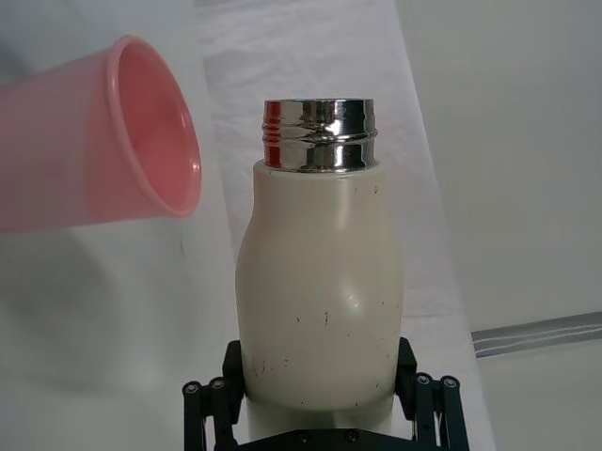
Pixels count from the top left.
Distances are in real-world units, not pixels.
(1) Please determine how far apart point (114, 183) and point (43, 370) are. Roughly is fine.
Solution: 11 cm
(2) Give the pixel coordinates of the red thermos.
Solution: red thermos not found
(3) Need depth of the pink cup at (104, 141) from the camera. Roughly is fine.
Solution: 11 cm
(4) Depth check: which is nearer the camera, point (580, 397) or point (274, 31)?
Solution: point (274, 31)
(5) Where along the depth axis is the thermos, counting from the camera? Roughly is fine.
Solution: 12 cm
